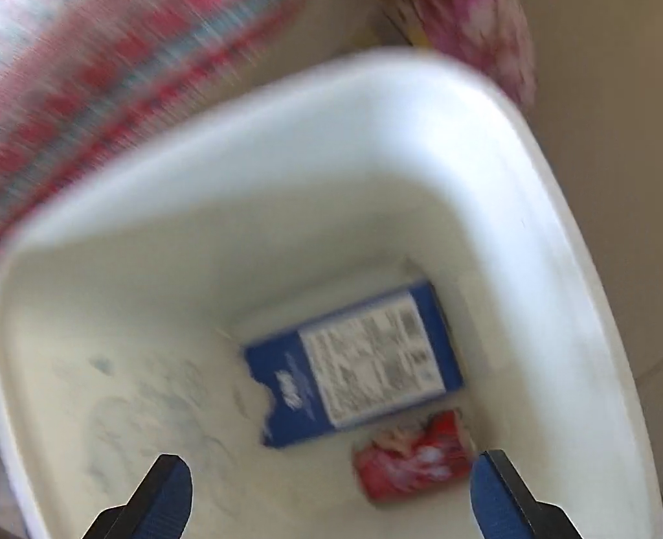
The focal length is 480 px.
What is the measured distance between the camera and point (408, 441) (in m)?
0.341

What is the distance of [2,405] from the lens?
0.156 m

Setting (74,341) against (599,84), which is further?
(599,84)

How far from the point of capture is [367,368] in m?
0.372

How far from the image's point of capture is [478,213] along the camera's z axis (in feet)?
0.641

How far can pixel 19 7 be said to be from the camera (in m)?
0.123

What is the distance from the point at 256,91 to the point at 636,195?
1.256 feet

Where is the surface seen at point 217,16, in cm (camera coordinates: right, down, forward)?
(-4.0, -9.1, 15.2)

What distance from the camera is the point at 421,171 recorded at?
204mm

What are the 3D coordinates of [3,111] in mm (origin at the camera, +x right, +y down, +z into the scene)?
(-109, -57, 129)

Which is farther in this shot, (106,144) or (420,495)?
(420,495)

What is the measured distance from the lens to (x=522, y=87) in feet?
1.037

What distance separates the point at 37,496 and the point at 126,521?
12.5 centimetres

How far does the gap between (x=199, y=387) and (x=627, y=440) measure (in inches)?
11.15

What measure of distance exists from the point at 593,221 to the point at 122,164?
395 mm

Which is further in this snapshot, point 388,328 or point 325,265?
point 388,328

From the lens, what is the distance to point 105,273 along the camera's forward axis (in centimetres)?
20.5

